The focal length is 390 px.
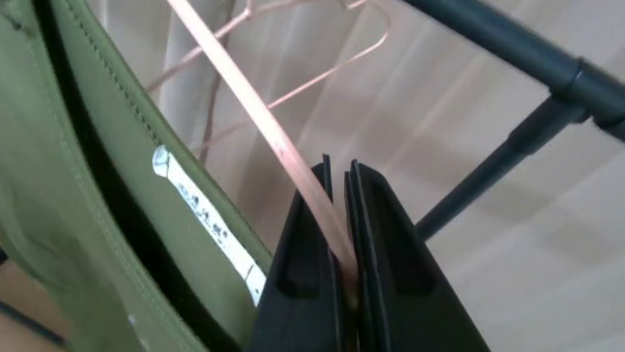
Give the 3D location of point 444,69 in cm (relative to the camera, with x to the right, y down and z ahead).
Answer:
(20.2, -16.2, 59.5)

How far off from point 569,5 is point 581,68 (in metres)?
0.358

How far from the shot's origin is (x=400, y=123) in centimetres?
68.7

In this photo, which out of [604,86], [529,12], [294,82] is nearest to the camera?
[604,86]

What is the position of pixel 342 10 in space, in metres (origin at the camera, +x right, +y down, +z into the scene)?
(0.045, -0.251, 0.596)

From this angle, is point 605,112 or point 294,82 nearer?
point 605,112

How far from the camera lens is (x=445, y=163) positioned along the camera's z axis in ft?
2.342

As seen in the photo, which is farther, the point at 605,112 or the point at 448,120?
the point at 448,120

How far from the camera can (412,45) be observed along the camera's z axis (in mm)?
585

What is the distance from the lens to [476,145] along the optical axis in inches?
26.11

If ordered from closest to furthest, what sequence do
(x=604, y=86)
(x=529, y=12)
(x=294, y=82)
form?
1. (x=604, y=86)
2. (x=529, y=12)
3. (x=294, y=82)

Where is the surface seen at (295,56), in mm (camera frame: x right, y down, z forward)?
(-29, -209, 687)

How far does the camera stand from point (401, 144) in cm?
71.9

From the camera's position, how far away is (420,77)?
618 mm

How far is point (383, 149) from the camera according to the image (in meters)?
0.739

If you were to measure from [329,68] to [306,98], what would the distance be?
82 mm

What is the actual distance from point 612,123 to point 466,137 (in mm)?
459

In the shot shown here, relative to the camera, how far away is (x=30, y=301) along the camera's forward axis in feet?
2.925

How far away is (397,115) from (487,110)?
0.144 metres

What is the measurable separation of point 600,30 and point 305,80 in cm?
43.7

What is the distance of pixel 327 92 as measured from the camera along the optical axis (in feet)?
2.309

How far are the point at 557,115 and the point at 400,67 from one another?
416 millimetres
